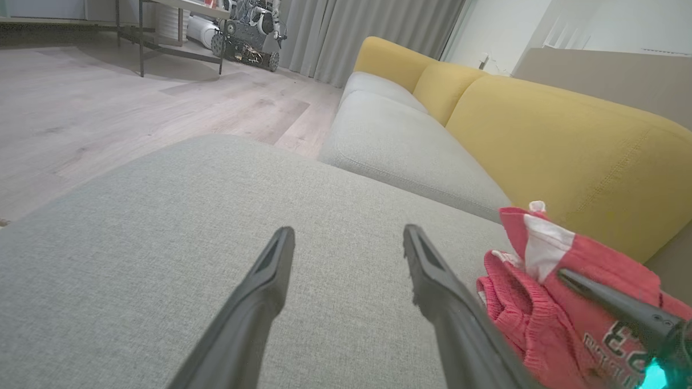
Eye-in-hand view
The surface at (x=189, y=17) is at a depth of 293 centimeters.
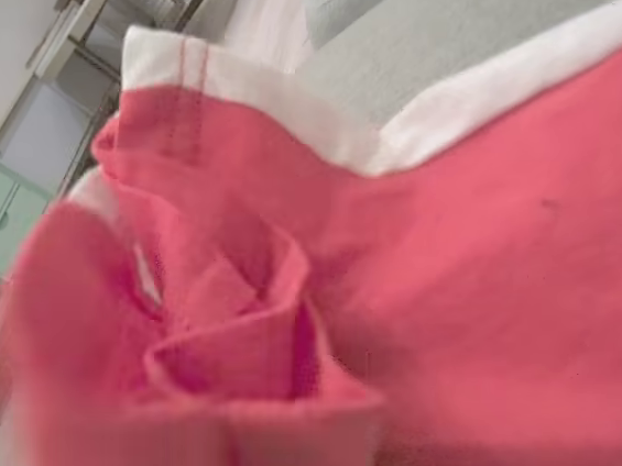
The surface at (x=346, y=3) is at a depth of 53 centimeters.
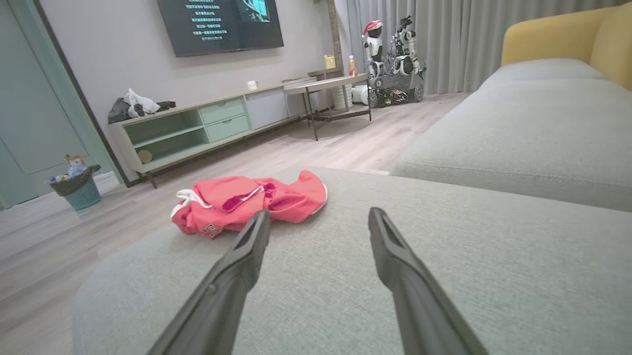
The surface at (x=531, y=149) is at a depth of 46 centimeters.
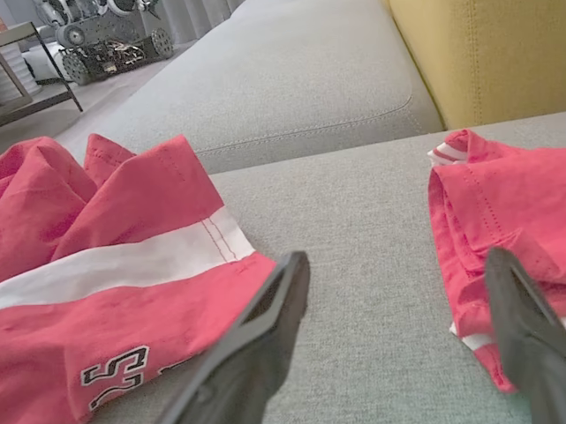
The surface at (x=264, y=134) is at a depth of 59 centimeters.
